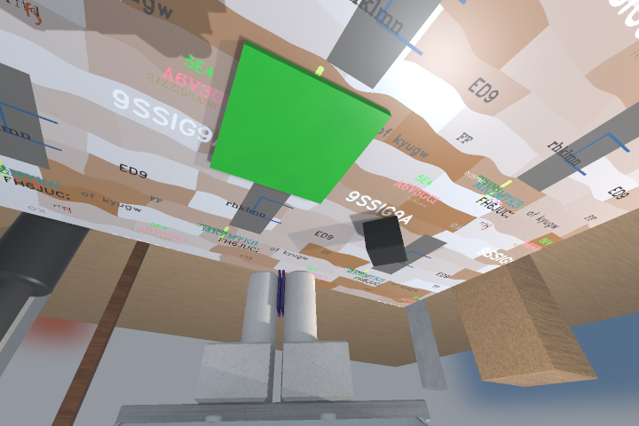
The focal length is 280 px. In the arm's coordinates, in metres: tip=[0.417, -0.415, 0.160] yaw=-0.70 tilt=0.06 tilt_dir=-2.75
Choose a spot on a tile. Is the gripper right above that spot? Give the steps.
Tile: pixel (292, 127)
Spot straight below the gripper: (293, 128)
Gap right in the image ≈ -0.001 m
Gap up in the image ≈ 0.001 m
Image right, in the arm's axes = (cos(yaw), sin(yaw)) = (cos(-0.70), sin(-0.70)) = (0.765, -0.644)
Image up, in the arm's axes = (-sin(yaw), cos(yaw)) = (0.644, 0.765)
Move = gap right · image right + gap up · image up = -0.001 · (0.765, -0.644) + 0.001 · (0.644, 0.765) = (0.000, 0.001) m
Goal = tip + move = (0.417, -0.415) + (0.000, 0.001) = (0.417, -0.414) m
Distance to move = √(0.000² + 0.001²) = 0.001 m
Lined up (within 0.02 m)? 0.001 < 0.02, so yes
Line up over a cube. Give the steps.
Cube: pixel (384, 241)
Spot straight below the gripper: (293, 128)
Gap right in the image ≈ 0.088 m
Gap up in the image ≈ -0.114 m
Image right, in the arm's axes = (cos(yaw), sin(yaw)) = (cos(-0.70), sin(-0.70)) = (0.765, -0.644)
Image up, in the arm's axes = (-sin(yaw), cos(yaw)) = (0.644, 0.765)
Move = gap right · image right + gap up · image up = 0.088 · (0.765, -0.644) + (-0.114) · (0.644, 0.765) = (-0.006, -0.144) m
Goal = tip + move = (0.417, -0.415) + (-0.006, -0.144) = (0.411, -0.559) m
Distance to move = √((-0.006)² + (-0.144)²) = 0.144 m
Lined up before moving (within 0.02 m)? 0.144 ≥ 0.02, so no
